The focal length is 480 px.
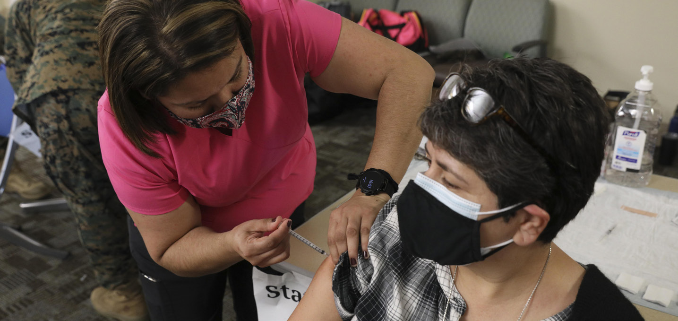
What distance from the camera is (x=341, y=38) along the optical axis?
3.85 ft

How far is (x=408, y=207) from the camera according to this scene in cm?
91

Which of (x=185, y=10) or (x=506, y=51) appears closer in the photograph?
(x=185, y=10)

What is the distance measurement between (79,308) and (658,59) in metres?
3.99

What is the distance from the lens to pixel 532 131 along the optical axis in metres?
0.76

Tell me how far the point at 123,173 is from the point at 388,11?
3.61 metres

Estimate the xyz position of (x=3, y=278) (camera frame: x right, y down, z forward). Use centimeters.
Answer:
(-174, 61, 247)

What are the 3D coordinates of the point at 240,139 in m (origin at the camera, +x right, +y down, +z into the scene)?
(-0.24, -0.05, 1.15)

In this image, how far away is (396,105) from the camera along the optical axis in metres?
1.21

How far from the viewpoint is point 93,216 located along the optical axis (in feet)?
6.30

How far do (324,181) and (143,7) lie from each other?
2.45 m

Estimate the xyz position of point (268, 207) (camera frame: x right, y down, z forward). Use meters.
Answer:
(-0.20, 0.13, 1.33)

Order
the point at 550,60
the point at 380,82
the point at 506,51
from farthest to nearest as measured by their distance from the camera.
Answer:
1. the point at 506,51
2. the point at 380,82
3. the point at 550,60

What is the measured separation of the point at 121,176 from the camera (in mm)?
1062

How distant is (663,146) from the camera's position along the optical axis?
10.9ft

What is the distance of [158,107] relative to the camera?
40.6 inches

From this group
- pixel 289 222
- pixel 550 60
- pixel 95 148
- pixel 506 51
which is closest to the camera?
pixel 550 60

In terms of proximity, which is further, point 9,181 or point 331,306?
point 9,181

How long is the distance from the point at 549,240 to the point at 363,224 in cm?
37

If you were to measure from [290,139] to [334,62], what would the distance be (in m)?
0.23

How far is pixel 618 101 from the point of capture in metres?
3.34

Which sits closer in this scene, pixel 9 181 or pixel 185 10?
pixel 185 10

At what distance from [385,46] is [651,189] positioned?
103 cm
